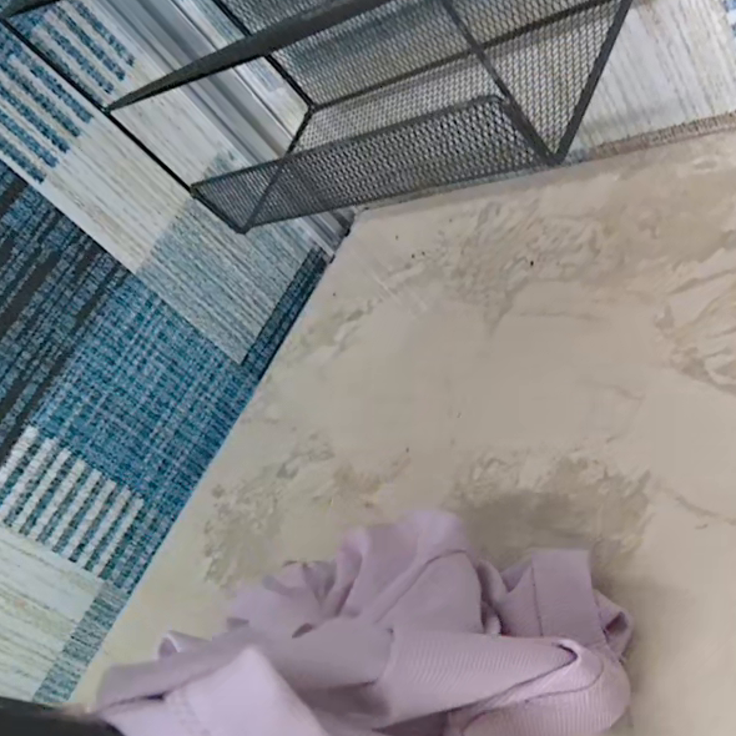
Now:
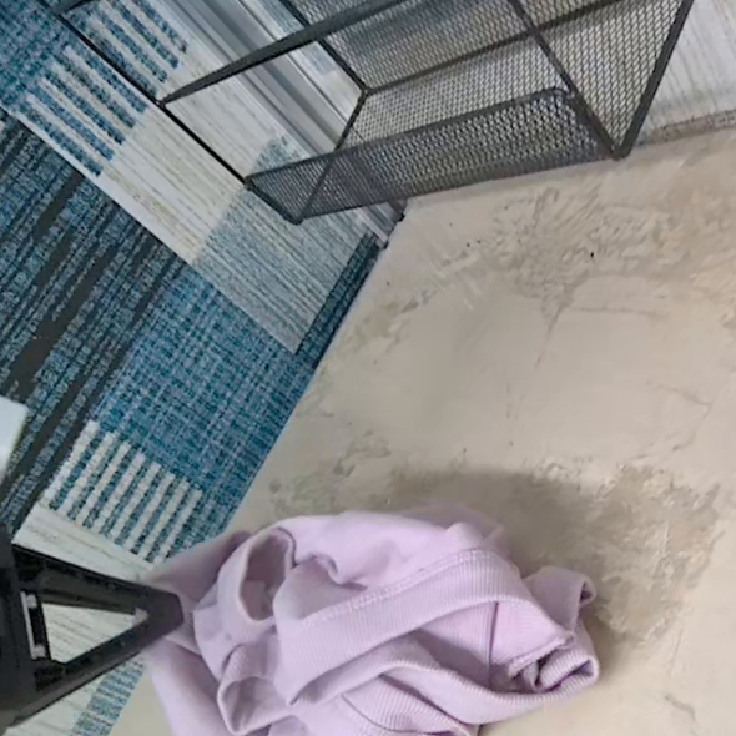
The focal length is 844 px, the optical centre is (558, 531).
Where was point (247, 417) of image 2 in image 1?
[191, 426]
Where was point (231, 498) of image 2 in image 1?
[173, 506]
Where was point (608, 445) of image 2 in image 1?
[545, 440]
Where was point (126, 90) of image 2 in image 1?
[71, 99]
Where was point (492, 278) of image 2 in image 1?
[435, 287]
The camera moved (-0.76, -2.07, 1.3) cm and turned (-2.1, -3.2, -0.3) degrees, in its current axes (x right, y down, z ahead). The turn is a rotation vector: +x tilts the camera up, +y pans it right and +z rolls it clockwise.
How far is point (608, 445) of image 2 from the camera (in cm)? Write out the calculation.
Match in image 1: (545, 440)
Lens distortion: small
Without the rotation = (545, 440) rotated by (2.1, 3.2, 0.3) degrees = (593, 409)
Shift in y = 409 − 445 = -36 px
Pixels from centre = 409 − 531 = -122 px
Depth = (focal length × move down − pixels from centre × move ahead) / shift = (844 × (-2.07) − (-122) × 1.3) / (-36) = (-1747.08 − (-158.6)) / (-36) = -1588.48 / (-36) = 44.1 cm
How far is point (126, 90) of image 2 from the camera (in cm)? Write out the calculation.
Match in image 1: (71, 99)
Lens distortion: small, but non-square pixels can throw off triangulation
Estimated depth ≈ 63.4 cm
